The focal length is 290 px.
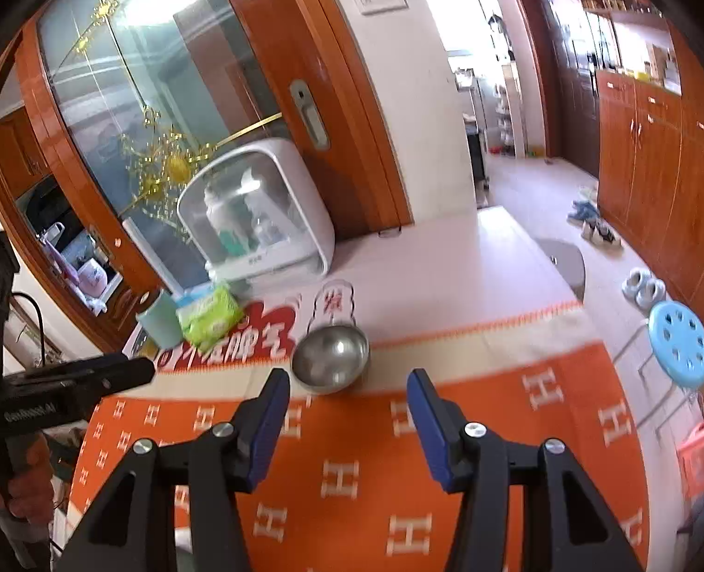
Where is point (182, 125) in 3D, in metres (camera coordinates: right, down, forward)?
(-0.394, -0.384, 0.500)

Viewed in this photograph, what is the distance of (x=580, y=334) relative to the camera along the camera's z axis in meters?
0.299

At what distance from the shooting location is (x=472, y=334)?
373 mm

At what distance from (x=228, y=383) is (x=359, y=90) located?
0.591 m

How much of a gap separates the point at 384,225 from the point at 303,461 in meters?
0.513

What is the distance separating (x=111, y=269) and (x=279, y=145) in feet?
5.370

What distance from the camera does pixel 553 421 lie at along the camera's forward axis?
0.240 meters

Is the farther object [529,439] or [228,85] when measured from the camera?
[228,85]

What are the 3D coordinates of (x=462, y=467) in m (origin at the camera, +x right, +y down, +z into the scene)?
(0.032, 0.052, 0.065)

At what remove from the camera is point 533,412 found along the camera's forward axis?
0.260 m

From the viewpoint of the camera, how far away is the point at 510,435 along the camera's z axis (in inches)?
9.95

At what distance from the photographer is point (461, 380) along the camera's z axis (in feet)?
1.079

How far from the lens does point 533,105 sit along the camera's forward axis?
201.8 centimetres

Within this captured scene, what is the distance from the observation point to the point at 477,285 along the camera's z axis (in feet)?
1.427

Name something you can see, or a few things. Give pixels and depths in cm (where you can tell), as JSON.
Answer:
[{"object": "lone steel bowl", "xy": [331, 360], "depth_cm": 38.3}, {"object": "blue stool", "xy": [681, 343]}]

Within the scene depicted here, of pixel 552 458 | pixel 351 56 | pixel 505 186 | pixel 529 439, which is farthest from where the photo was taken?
pixel 505 186

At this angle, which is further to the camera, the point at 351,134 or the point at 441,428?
the point at 351,134

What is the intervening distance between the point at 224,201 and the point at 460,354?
0.498 metres
